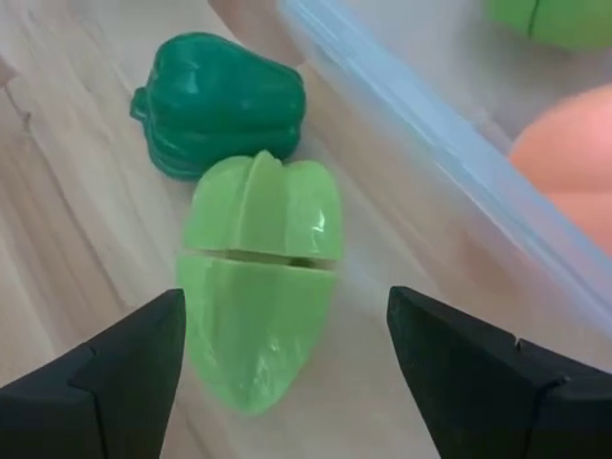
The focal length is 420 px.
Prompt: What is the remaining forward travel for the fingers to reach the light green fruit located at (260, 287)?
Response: 5 millimetres

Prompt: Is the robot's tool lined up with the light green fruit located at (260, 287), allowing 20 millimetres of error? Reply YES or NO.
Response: YES

